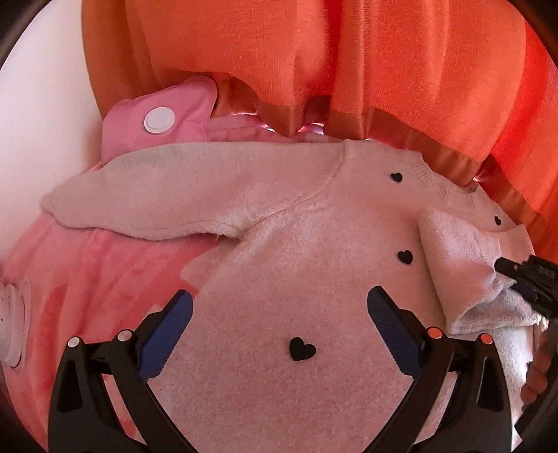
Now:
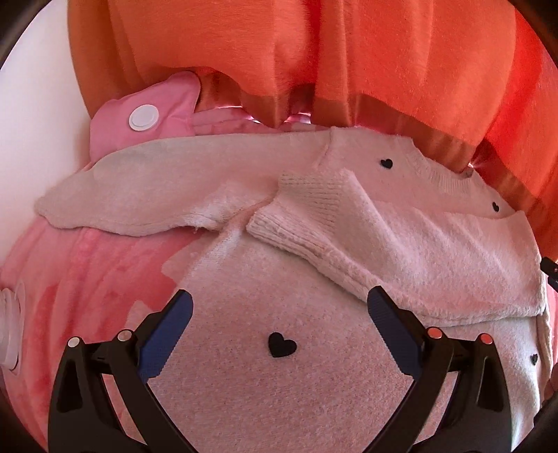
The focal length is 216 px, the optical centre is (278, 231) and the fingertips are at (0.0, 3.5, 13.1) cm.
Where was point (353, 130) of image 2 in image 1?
[364, 143]
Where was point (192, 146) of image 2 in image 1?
[207, 151]
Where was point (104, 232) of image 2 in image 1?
[117, 234]
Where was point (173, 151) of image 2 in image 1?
[188, 155]
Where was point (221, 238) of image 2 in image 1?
[242, 247]
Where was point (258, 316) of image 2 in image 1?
[279, 322]
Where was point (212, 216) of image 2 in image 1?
[233, 224]
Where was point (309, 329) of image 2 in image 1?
[326, 334]
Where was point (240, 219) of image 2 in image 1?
[261, 228]
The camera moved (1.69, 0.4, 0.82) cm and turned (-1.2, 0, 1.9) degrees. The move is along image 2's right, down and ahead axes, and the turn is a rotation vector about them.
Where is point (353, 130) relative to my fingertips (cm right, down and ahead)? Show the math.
Match in image 1: (364, 143)
Lens distortion: too large to triangulate
Estimated depth: about 28.6 cm
Right of the camera: about 11.2 cm
Down from the camera: about -15.2 cm
From the fingertips = (right, down, depth) - fingertips = (11.2, -15.2, 28.6) - (0.0, 3.5, 13.1) = (11.2, -18.7, 15.5) cm
Would closing now pinch that exact spot? no
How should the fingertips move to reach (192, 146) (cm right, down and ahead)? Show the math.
Match in image 1: (207, 151)
Lens distortion: too large to triangulate
Estimated depth: about 26.3 cm
Right of the camera: about -11.8 cm
Down from the camera: about -11.6 cm
From the fingertips = (right, down, depth) - fingertips = (-11.8, -11.6, 26.3) - (0.0, 3.5, 13.1) = (-11.8, -15.1, 13.2) cm
Would closing now pinch that exact spot? no
